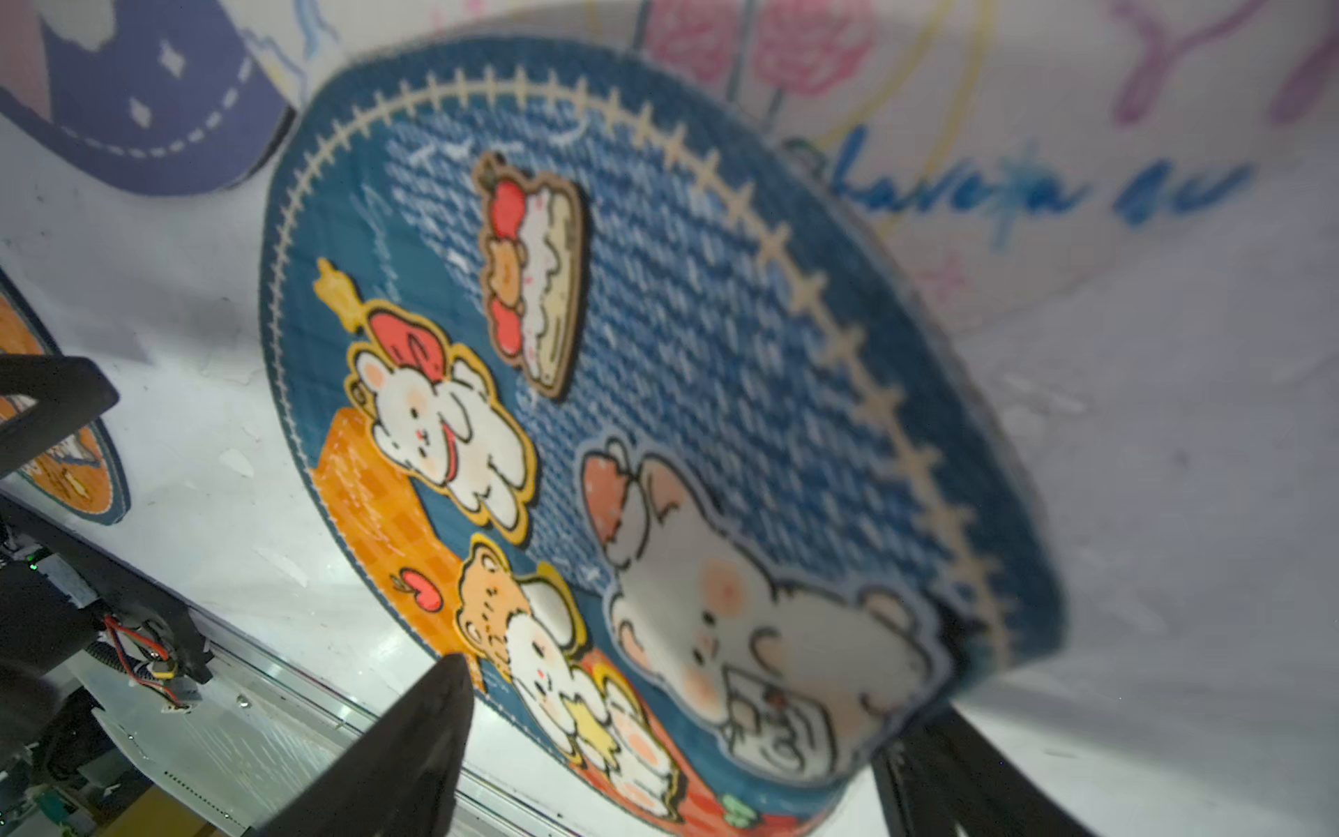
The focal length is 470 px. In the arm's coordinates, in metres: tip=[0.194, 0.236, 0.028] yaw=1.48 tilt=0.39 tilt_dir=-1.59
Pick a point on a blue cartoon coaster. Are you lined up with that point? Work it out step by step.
Blue cartoon coaster: at (137, 85)
Going straight down, the gripper lands at: (691, 612)
Offset right in the picture ~ -0.124 m
Offset up in the picture ~ 0.098 m
Picture right, in the arm's axes = (cos(yaw), sin(yaw)) = (cos(1.48), sin(1.48)) = (0.091, 0.996)
Picture up, in the arm's axes = (-sin(yaw), cos(yaw)) = (-0.996, 0.091)
Move = offset right * picture right + offset up * picture up = -0.124 * (0.091, 0.996) + 0.098 * (-0.996, 0.091) = (-0.109, -0.115) m
Target = tip + move = (0.194, 0.236) + (-0.109, -0.115) = (0.085, 0.121) m
Distance to move = sqrt((-0.109)**2 + (-0.115)**2) = 0.158 m
Lined up (within 0.02 m)? 0.158 >= 0.02, so no
